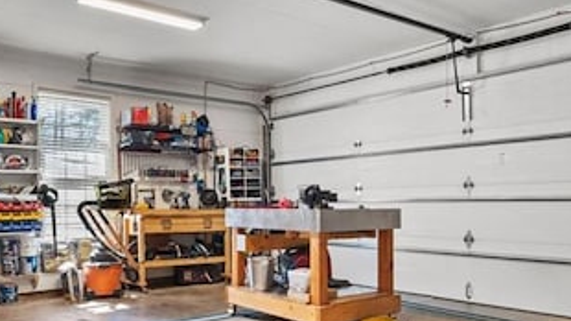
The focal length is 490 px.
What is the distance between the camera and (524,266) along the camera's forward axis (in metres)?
5.49

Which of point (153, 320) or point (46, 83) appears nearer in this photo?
point (153, 320)

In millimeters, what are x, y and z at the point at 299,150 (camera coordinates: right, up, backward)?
(137, 132, -7740)

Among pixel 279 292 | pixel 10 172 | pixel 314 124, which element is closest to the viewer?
pixel 279 292

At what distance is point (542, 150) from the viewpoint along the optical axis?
18.1ft

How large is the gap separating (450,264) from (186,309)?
9.90 ft

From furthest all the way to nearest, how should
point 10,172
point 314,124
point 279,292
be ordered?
point 314,124, point 10,172, point 279,292

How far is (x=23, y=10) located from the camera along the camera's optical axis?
14.8ft

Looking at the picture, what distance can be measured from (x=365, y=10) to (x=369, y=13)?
315 mm

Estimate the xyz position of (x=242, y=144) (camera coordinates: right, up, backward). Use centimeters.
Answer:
(-75, 24, -804)

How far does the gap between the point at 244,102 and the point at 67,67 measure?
2.93 m

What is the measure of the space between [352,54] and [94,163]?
364cm

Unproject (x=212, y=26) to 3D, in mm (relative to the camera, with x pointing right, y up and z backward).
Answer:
(-831, 1434, -5455)

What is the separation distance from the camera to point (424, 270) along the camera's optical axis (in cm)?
617

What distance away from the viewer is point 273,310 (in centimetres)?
402

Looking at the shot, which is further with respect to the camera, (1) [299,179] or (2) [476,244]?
(1) [299,179]

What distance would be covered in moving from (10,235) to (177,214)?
2.08m

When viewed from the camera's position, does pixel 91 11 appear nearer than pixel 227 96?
Yes

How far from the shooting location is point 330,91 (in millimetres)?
7419

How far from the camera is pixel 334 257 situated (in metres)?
7.14

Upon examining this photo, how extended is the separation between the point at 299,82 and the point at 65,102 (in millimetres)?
3541

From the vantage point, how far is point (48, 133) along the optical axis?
230 inches

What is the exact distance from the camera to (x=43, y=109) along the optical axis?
19.1 ft
